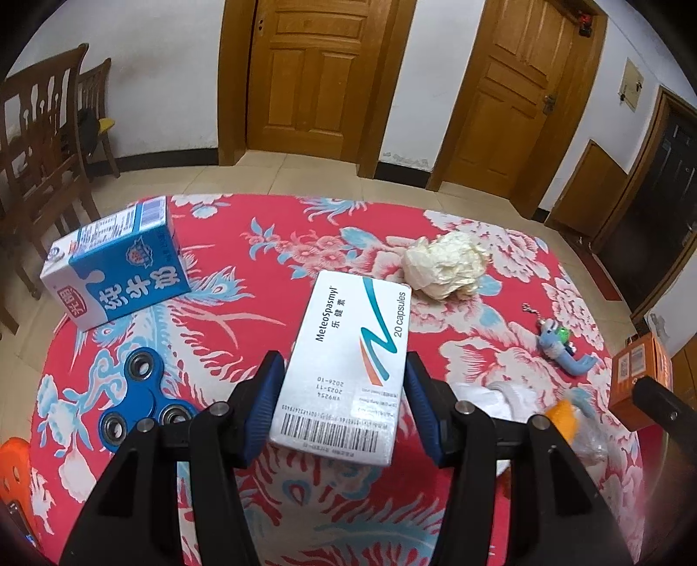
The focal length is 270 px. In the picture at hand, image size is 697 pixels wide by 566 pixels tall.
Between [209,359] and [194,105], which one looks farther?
[194,105]

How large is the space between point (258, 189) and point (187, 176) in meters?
0.543

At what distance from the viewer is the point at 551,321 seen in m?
0.194

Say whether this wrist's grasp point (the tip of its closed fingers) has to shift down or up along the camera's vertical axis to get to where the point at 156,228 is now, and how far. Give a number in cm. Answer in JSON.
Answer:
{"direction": "up", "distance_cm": 7.0}

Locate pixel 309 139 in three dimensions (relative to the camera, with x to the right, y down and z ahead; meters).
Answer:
(-0.237, -0.989, 1.572)

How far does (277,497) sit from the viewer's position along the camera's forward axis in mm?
102

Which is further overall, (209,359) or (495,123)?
(495,123)

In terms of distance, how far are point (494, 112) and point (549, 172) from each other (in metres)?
0.605

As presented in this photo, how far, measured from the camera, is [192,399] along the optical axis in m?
0.128

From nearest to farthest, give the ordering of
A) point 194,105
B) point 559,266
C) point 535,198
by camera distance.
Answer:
point 559,266 < point 194,105 < point 535,198

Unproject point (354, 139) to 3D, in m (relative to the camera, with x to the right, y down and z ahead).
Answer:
(0.059, -0.966, 1.546)

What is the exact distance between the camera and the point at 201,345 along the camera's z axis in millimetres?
151

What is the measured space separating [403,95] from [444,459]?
158.0 centimetres

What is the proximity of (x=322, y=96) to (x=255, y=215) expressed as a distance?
5.159ft

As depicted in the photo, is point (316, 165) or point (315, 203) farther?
point (316, 165)

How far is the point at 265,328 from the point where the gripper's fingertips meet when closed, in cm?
6.5

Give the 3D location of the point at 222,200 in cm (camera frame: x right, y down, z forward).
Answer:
(-13.4, -9.6, 25.9)

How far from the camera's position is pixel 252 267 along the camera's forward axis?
0.664 ft

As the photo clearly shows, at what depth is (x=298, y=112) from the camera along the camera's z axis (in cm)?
144.0

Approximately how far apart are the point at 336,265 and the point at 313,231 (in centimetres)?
4.7

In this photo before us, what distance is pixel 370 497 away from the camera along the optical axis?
109 mm

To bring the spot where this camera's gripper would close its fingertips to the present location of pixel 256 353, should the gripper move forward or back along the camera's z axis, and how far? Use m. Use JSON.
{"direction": "forward", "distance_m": 0.025}

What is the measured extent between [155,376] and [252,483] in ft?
0.272

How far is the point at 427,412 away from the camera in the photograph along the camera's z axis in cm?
8.2

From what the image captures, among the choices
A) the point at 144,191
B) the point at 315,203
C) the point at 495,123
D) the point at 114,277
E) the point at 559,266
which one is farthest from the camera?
the point at 495,123

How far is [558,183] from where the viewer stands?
1472 mm

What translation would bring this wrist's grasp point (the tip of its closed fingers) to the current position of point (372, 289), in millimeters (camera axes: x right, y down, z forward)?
(14, -34, 2)
